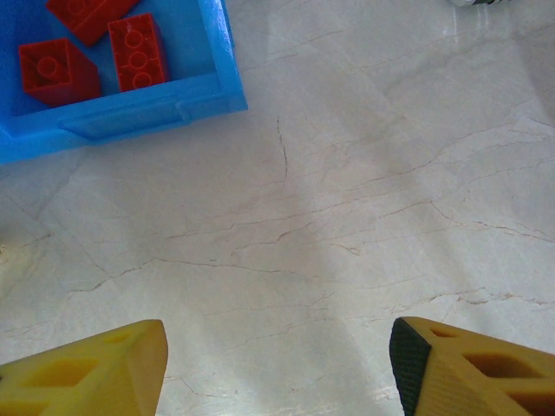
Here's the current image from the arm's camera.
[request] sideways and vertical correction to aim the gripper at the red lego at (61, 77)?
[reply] 142 mm to the left, 52 mm up
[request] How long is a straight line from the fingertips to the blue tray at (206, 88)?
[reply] 157 mm
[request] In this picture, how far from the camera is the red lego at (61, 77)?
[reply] 222 mm
